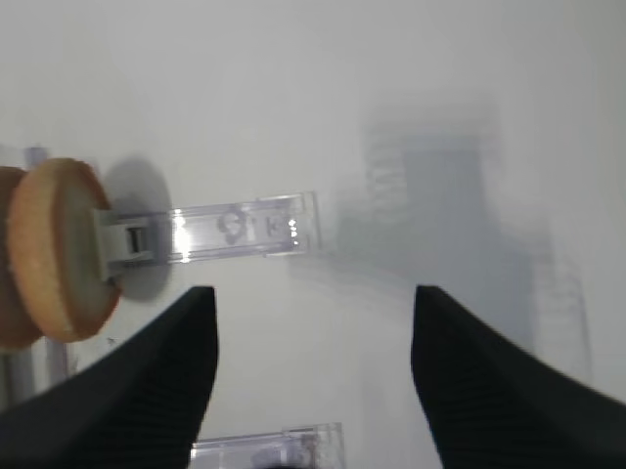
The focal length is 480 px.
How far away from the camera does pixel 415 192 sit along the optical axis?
304 millimetres

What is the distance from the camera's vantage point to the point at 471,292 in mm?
306

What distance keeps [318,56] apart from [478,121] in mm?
109

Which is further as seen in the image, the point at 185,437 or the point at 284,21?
the point at 284,21

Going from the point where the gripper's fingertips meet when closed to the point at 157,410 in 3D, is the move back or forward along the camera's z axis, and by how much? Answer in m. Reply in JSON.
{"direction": "back", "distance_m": 0.042}

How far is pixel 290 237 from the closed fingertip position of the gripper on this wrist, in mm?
182

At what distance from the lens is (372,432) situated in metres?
0.307

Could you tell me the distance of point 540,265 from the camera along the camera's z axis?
0.307 metres

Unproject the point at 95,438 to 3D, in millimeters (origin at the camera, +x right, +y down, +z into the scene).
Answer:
(-27, 27, 58)

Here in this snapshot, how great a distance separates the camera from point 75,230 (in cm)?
23.2

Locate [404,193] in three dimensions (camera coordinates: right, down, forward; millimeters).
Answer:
(56, -16, 304)

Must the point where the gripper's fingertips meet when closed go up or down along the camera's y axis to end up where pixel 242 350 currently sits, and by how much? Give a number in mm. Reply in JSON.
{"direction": "down", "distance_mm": 58}

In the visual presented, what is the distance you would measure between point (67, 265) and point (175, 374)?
155 millimetres

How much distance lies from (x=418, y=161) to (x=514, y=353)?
0.228 meters

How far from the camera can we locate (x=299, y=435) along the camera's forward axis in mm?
307

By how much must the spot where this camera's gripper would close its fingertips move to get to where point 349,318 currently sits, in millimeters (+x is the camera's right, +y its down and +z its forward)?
(22, 38, 183)

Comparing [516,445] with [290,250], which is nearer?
[516,445]

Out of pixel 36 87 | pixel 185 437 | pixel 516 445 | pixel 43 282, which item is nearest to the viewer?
pixel 516 445

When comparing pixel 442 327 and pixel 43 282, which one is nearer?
pixel 442 327

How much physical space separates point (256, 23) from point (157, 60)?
0.066 metres

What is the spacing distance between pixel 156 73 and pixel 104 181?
75 millimetres

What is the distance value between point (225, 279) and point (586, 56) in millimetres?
268

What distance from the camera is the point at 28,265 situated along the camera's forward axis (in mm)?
208

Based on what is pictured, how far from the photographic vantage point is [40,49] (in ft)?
0.979

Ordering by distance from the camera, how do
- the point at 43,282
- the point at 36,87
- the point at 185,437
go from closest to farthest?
the point at 185,437 < the point at 43,282 < the point at 36,87

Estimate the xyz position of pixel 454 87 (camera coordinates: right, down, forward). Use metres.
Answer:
(0.087, -0.083, 0.303)

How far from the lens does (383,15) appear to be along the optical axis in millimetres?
301
